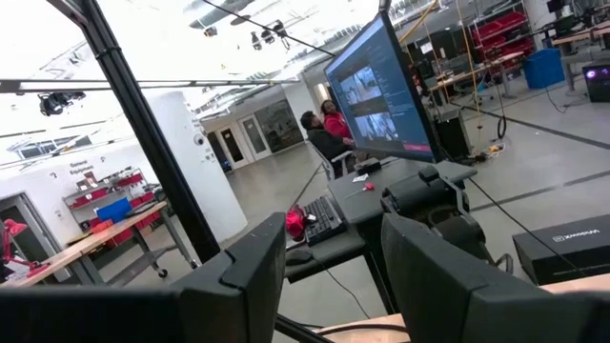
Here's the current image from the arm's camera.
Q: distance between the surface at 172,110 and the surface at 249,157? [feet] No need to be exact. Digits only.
6
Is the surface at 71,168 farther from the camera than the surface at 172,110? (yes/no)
yes
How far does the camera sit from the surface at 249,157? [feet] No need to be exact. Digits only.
19
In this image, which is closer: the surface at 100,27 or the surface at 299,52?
surface at 100,27
